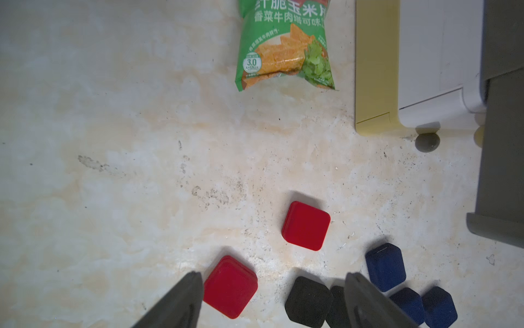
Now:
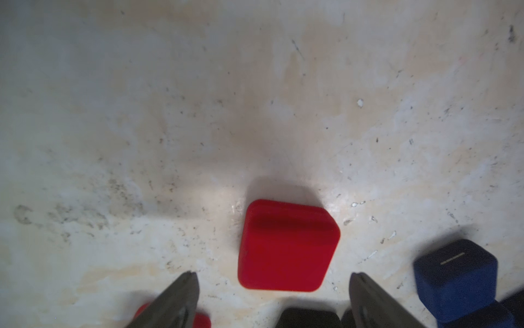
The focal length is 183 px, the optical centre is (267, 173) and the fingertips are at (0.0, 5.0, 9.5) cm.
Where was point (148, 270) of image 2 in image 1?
[235, 233]
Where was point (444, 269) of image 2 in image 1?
[378, 254]
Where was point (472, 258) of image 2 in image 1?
[390, 248]
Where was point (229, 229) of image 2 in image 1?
[279, 215]
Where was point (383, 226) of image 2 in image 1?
[348, 228]
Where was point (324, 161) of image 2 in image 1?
[322, 189]
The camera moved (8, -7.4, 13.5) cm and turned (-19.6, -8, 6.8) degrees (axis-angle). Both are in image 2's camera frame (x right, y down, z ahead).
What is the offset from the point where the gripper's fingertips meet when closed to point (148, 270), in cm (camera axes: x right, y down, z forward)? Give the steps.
Match in image 1: (235, 233)
Lens distortion: small
Corrected for the turn = (235, 233) rotated by (19.6, 8, -6.8) degrees = (265, 170)
Parallax in x = 265 - 148 = 117 px
Pixels from centre = 265 - 267 = -2 px
Depth = (focal length × move right - pixels from centre × move ahead) / parallax = (183 × 8 - (-2) × 13.5) / 117 = (1464 - (-27)) / 117 = 1491 / 117 = 12.7 cm
Right of the camera ≈ -8.3 cm
Down from the camera ≈ 6.3 cm
Offset = (right, down, depth) - fingertips = (-8.3, 6.3, 12.7) - (0.0, 5.0, 9.5) = (-8.3, 1.3, 3.2) cm
Would the fingertips close on that exact spot? no
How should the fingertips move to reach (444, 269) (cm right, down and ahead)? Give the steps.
Match in image 1: (378, 254)
Lens distortion: small
Corrected for the turn = (378, 254) rotated by (19.6, 8, -6.8) degrees = (411, 176)
Parallax in y = 176 - 269 = -93 px
Pixels from centre = 176 - 173 = 3 px
Depth = (focal length × move down - pixels from centre × move ahead) / parallax = (183 × (-7.4) - 3 × 13.5) / (-93) = (-1354.2 - 40.5) / (-93) = -1394.7 / (-93) = 15.0 cm
Right of the camera ≈ 14.6 cm
Down from the camera ≈ 7.3 cm
Offset = (right, down, depth) - fingertips = (14.6, 7.3, 15.0) - (0.0, 5.0, 9.5) = (14.6, 2.3, 5.5) cm
Would the fingertips close on that exact spot? no
